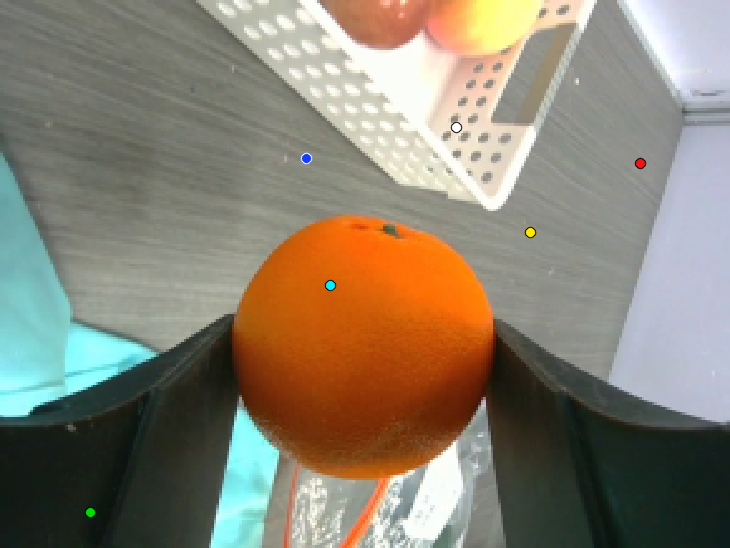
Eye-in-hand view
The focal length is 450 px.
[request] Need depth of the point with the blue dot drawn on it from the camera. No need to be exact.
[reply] About 28 centimeters
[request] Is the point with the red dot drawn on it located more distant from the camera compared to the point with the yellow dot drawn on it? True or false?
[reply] True
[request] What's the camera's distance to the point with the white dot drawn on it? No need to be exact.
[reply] About 32 centimeters
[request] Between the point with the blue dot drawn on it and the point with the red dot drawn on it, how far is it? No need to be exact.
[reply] About 58 centimeters
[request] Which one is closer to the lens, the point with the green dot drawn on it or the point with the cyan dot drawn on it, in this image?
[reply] The point with the green dot drawn on it
